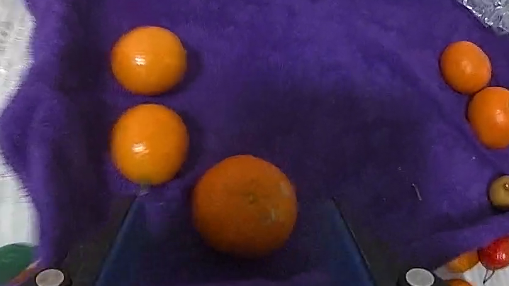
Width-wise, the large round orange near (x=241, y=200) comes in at 0.041 m.
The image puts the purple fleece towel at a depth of 0.236 m.
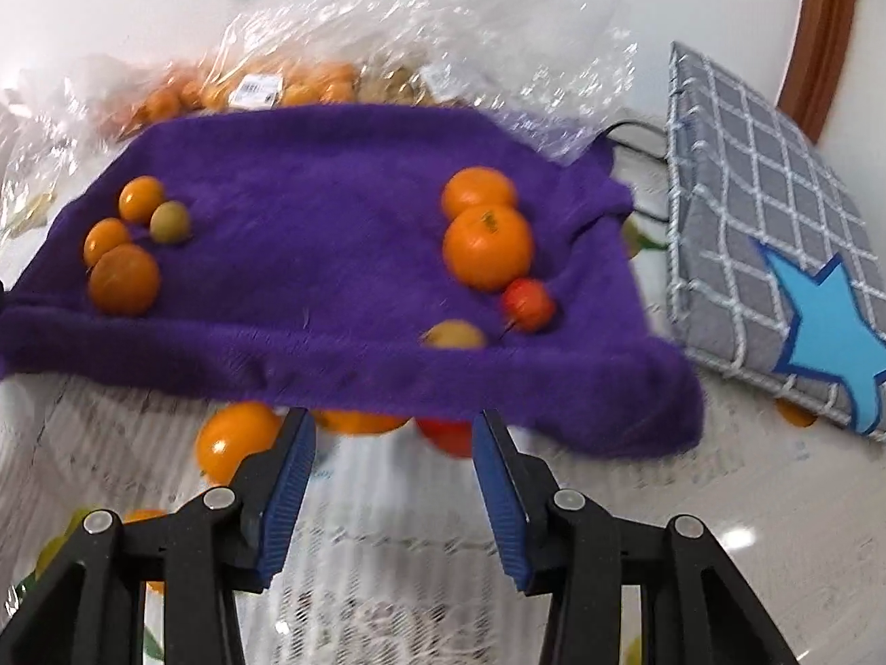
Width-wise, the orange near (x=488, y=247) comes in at 0.042 m.
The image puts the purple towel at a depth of 0.210 m.
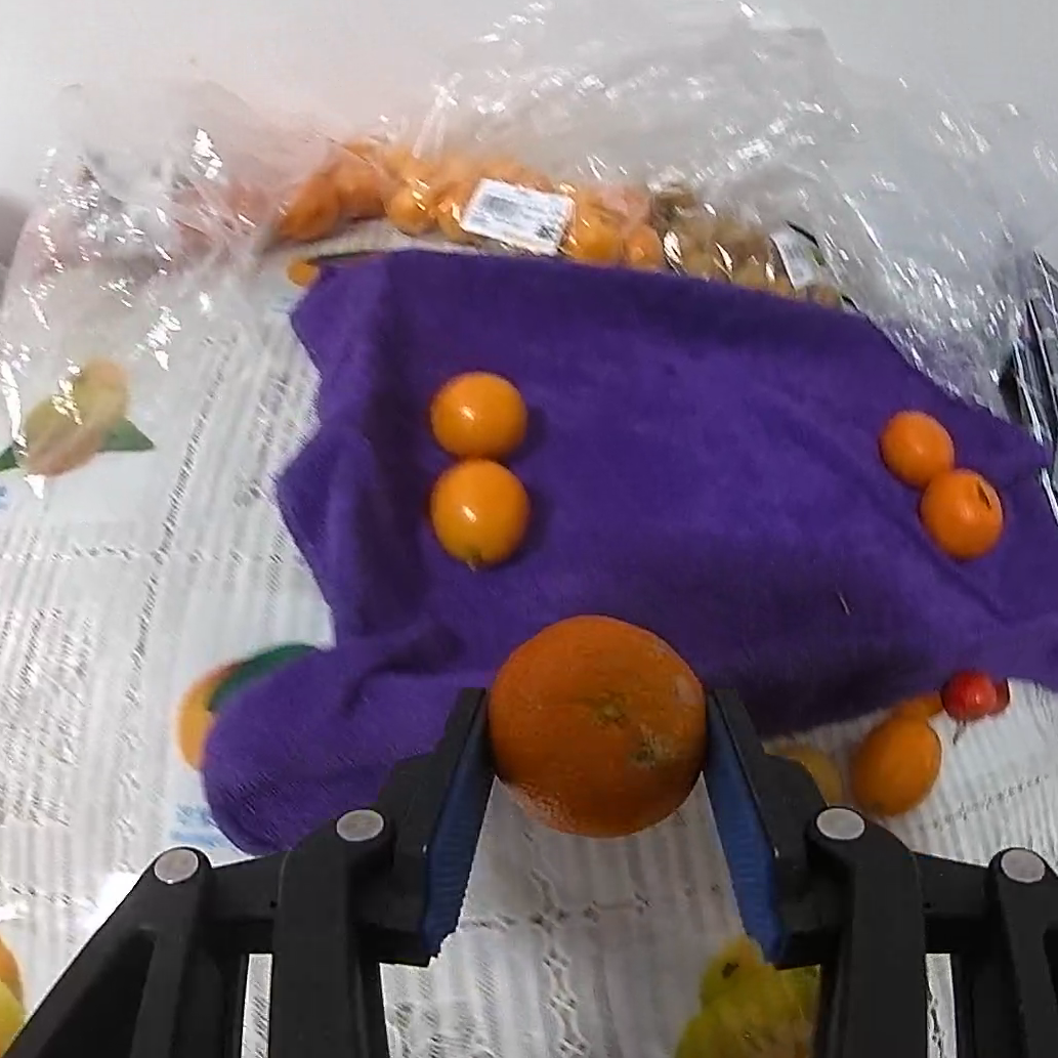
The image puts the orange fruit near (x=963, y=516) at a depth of 0.254 m.
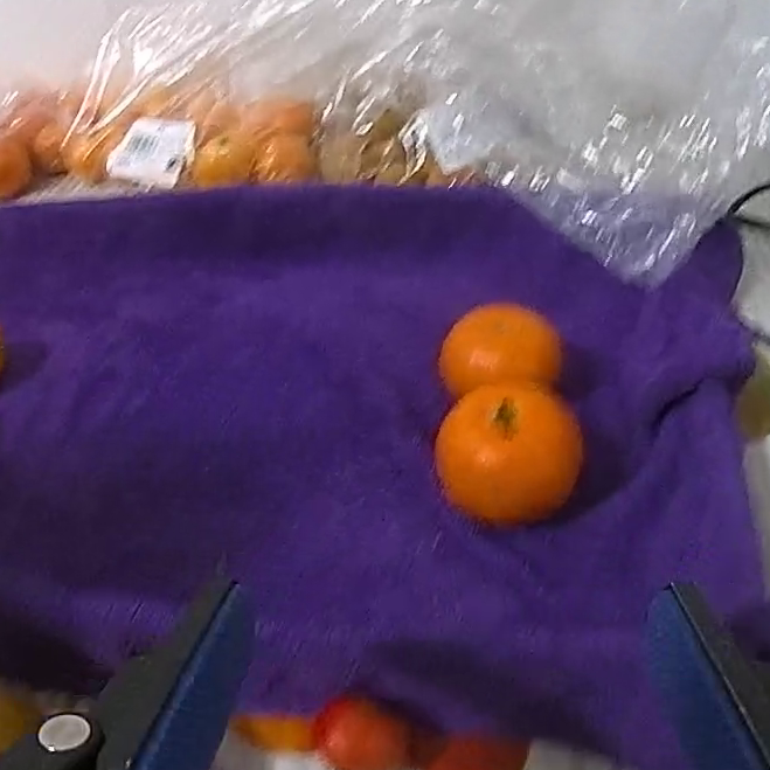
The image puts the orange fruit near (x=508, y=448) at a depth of 0.196 m.
